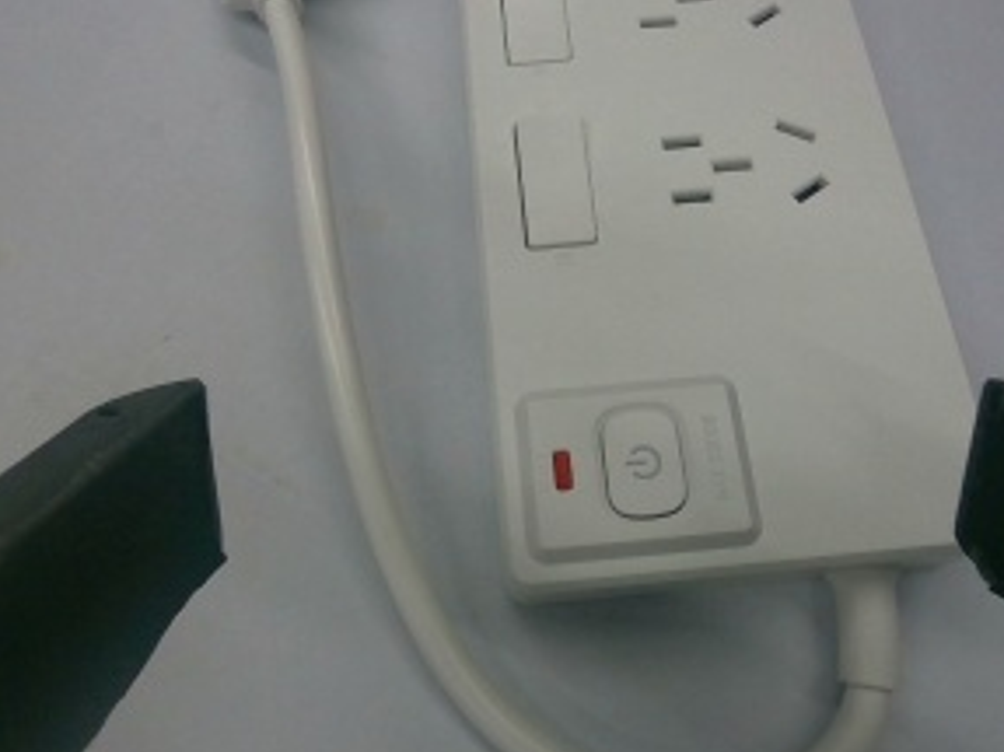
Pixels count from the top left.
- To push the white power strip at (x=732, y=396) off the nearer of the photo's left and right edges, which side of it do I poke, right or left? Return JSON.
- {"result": "left"}
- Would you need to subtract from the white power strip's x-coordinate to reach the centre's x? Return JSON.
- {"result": "yes"}
